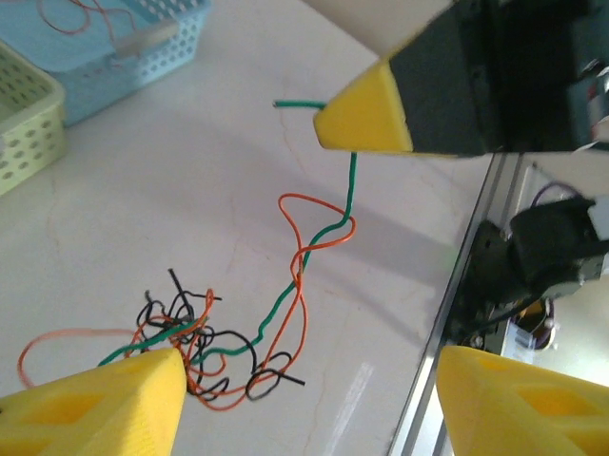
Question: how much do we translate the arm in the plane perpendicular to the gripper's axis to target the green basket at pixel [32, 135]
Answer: Slide 8.9 inches left and 0.3 inches up.

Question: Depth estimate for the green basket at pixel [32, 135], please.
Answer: 11.9 inches or so.

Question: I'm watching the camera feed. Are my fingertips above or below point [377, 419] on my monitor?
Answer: In the frame, the fingertips are above point [377, 419].

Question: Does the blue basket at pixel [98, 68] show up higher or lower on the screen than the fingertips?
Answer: The blue basket at pixel [98, 68] is higher in the 2D image.

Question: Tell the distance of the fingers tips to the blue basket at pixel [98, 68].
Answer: roughly 14.3 inches

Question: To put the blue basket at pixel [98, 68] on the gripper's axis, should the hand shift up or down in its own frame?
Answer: It's up in the gripper's frame.

